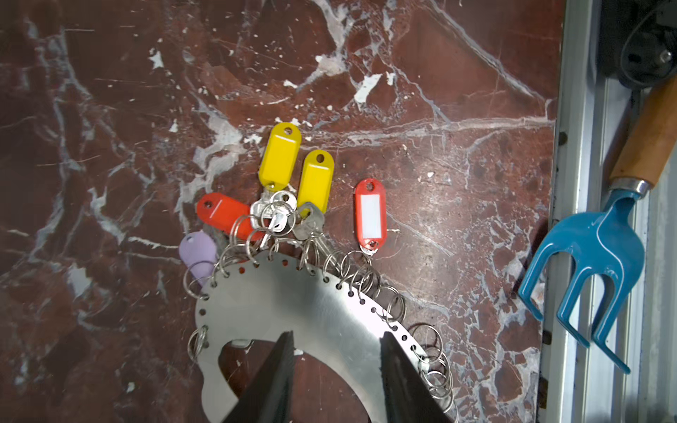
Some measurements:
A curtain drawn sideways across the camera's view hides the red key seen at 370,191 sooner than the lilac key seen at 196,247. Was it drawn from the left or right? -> Right.
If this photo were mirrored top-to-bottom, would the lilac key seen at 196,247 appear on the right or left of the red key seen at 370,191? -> Left.
